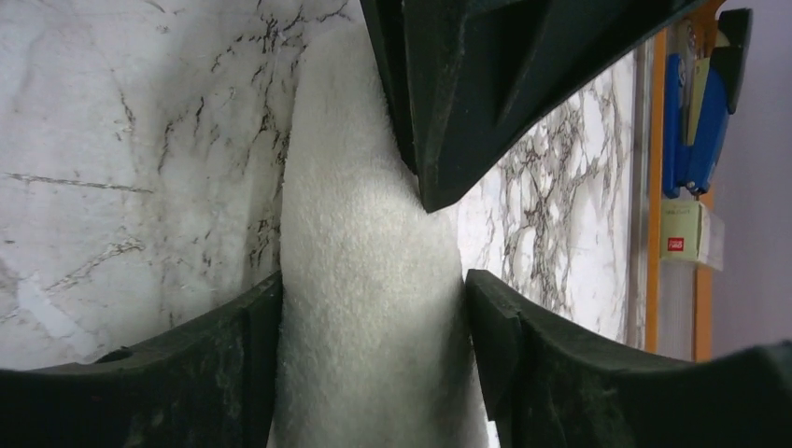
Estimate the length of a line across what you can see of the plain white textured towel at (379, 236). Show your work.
Real size ≈ 5.8 cm
Opposite edges: (282, 236), (454, 236)
Size in pixels = 454 - 282 = 172 px
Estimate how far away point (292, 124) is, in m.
0.15
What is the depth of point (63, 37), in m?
0.11
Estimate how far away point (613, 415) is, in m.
0.05
